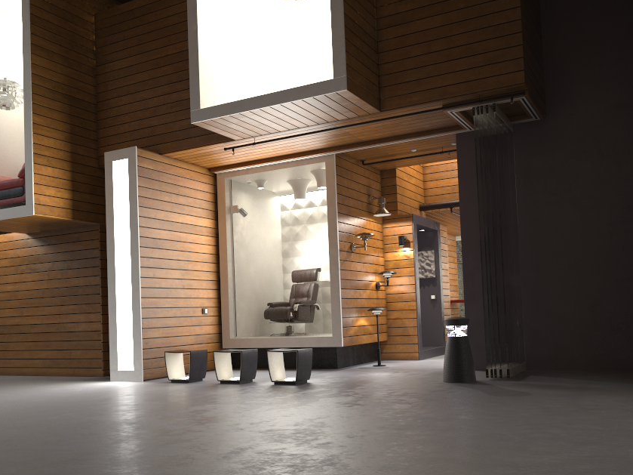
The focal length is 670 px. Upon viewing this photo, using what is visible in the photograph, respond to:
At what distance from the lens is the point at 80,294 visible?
32.1 feet

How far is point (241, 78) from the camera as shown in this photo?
28.5ft

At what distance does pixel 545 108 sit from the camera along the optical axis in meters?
8.27

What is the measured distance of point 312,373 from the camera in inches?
346

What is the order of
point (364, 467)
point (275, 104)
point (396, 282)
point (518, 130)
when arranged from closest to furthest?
point (364, 467)
point (275, 104)
point (518, 130)
point (396, 282)

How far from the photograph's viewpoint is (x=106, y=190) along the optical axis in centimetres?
902

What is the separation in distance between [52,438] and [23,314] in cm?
651

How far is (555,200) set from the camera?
8186 millimetres

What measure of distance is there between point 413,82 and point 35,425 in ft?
17.2

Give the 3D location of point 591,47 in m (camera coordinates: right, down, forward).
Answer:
(3.25, -2.22, 8.16)

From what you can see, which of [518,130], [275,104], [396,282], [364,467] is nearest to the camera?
[364,467]

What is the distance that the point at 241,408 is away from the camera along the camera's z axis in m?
5.64

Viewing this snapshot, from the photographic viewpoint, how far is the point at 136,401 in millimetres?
6392

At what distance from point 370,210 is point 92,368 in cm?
480

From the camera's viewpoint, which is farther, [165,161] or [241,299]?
[241,299]

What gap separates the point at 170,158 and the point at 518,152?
4.67 meters

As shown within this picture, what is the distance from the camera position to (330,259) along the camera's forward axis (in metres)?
9.34

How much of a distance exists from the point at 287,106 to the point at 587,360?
454cm

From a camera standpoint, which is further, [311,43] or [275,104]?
[311,43]

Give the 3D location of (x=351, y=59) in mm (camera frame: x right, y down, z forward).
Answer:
(361, -1860, 7172)

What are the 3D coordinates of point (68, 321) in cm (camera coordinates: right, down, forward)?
(-372, 125, 986)

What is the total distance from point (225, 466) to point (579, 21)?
7.10 meters

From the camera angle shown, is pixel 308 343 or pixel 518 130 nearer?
pixel 518 130
